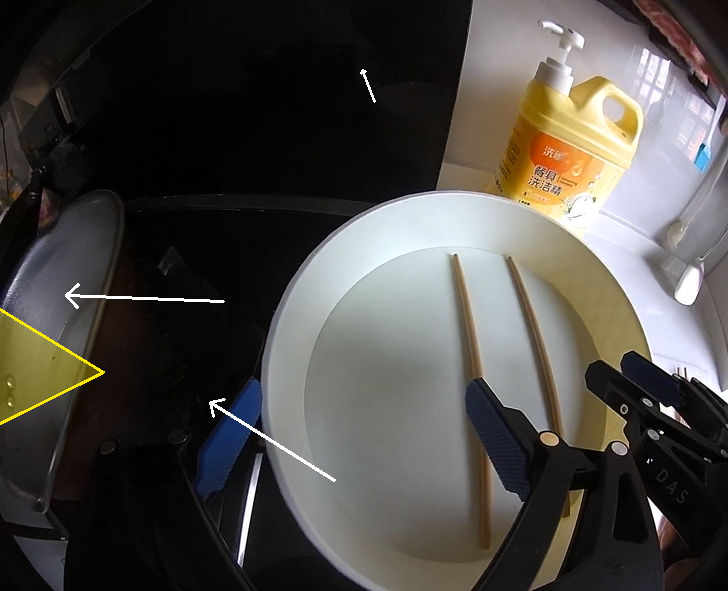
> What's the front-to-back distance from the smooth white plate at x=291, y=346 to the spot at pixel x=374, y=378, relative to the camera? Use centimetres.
3 centimeters
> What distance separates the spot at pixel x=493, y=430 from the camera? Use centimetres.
8 centimeters
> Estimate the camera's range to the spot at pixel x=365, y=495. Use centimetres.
14 centimeters
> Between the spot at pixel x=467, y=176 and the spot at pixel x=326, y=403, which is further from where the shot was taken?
the spot at pixel x=467, y=176
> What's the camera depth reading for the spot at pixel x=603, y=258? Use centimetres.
29 centimeters
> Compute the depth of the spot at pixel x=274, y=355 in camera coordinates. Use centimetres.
13 centimeters
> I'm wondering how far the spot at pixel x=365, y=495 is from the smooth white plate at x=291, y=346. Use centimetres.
10 centimeters
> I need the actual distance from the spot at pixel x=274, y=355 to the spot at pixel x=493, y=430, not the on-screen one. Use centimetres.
10 centimeters
